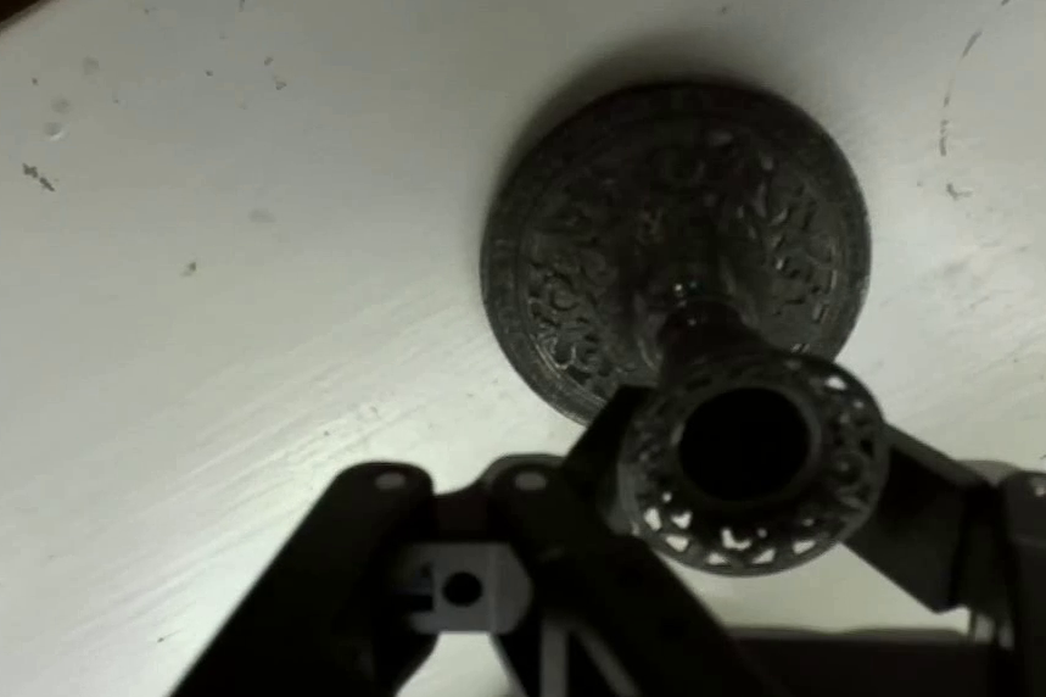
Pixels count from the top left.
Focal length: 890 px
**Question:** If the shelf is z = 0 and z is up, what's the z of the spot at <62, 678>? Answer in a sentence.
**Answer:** It's 0.0 centimetres up.

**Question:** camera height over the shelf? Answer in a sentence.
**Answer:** The camera is at 20.9 centimetres.

